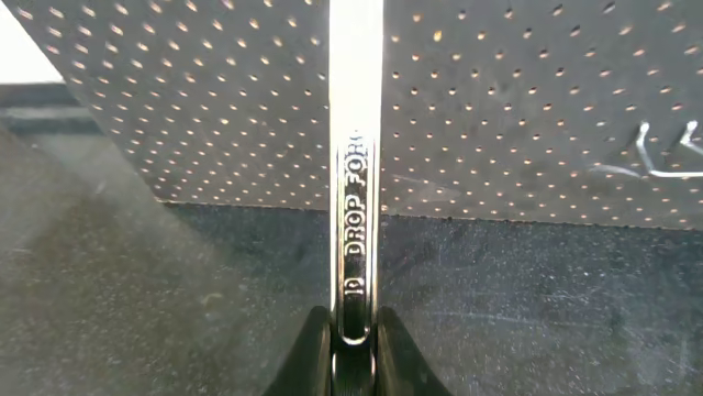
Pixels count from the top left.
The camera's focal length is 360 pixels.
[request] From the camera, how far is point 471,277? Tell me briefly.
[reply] About 12.5 inches from the camera.
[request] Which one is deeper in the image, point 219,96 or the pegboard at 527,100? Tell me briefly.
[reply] Point 219,96, it's more distant.
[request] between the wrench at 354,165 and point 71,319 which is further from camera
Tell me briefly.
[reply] I'd go with point 71,319.
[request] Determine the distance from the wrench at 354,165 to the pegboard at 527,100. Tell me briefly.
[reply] Best guess: 8.6 inches.
